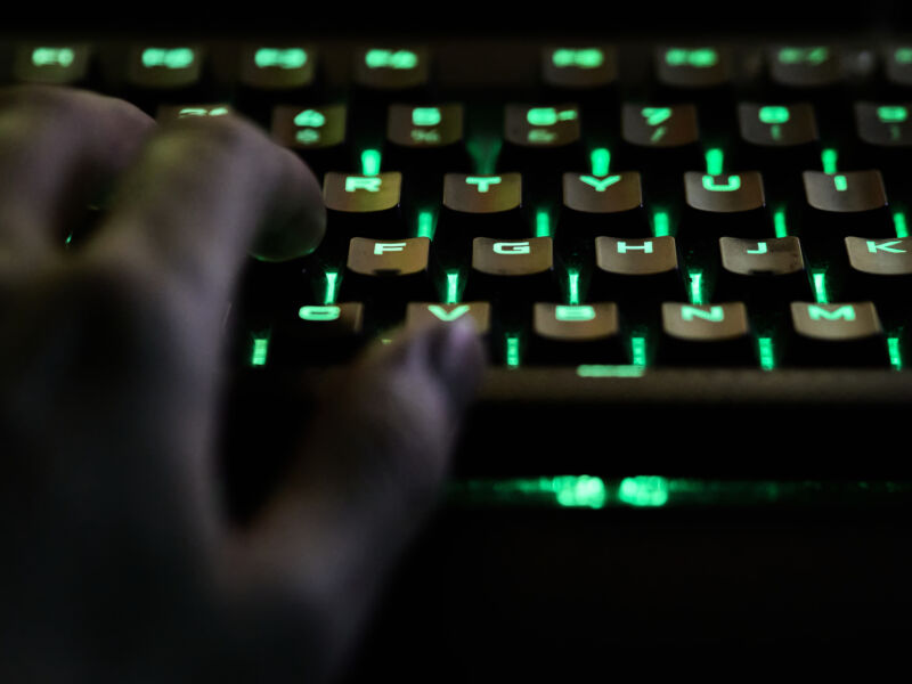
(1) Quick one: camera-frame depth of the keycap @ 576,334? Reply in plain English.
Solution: The keycap @ 576,334 appears at a camera distance of 8.3 inches.
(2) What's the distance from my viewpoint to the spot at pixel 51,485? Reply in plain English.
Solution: By my estimate, the spot at pixel 51,485 is 6.1 inches from the camera.
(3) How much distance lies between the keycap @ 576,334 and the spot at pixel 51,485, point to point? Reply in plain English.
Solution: A straight line from the keycap @ 576,334 to the spot at pixel 51,485 would be 3.4 inches long.
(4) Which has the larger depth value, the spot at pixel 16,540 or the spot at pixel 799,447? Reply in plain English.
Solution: Of the spot at pixel 16,540 and the spot at pixel 799,447, the more distant from the viewpoint is the spot at pixel 799,447.
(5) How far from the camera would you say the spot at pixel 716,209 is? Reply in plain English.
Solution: The spot at pixel 716,209 has a depth from the camera of 9.2 inches.
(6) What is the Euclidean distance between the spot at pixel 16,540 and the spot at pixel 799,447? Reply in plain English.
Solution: The spot at pixel 16,540 and the spot at pixel 799,447 are 4.4 inches apart.
